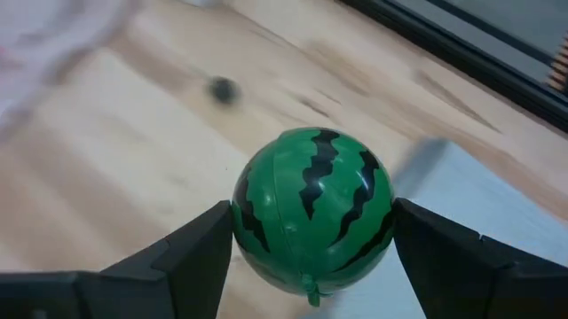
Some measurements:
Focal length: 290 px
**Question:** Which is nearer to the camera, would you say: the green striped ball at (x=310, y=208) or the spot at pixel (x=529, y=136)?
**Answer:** the green striped ball at (x=310, y=208)

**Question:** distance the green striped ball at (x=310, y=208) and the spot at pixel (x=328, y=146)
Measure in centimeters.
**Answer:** about 2.3 cm

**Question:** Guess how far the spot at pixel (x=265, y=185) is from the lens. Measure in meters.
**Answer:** about 0.091 m

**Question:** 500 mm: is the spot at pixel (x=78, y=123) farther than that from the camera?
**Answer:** nope

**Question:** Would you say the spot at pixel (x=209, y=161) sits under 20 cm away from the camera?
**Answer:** nope

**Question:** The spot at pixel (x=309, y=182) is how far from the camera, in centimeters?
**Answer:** about 8.7 cm

